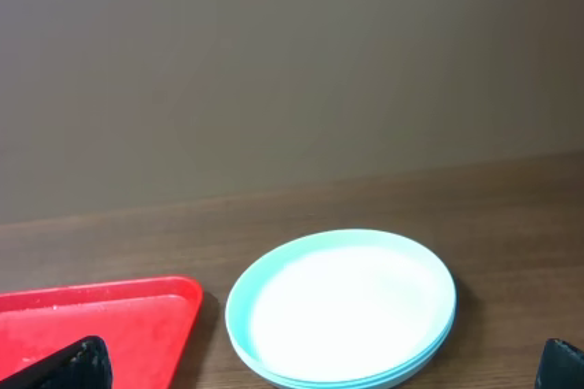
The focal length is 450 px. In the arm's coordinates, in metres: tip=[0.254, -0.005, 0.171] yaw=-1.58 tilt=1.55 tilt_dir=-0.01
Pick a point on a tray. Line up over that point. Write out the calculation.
Tray: pixel (40, 323)
Spot straight below the gripper: below the image
Offset right in the image ≈ -0.298 m
Offset up in the image ≈ 0.254 m
Image right, in the arm's axes = (cos(yaw), sin(yaw)) = (cos(-1.58), sin(-1.58)) = (-0.009, -1.000)
Image up, in the arm's axes = (-sin(yaw), cos(yaw)) = (1.000, -0.009)
Move = offset right × image right + offset up × image up = -0.298 × (-0.009, -1.000) + 0.254 × (1.000, -0.009) = (0.257, 0.296) m
New position = tip + move = (0.254, -0.005) + (0.257, 0.296) = (0.511, 0.291) m
Distance to move = √(0.257² + 0.296²) = 0.392 m
Lined up before the move (within 0.02 m)? 0.392 ≥ 0.02, so no
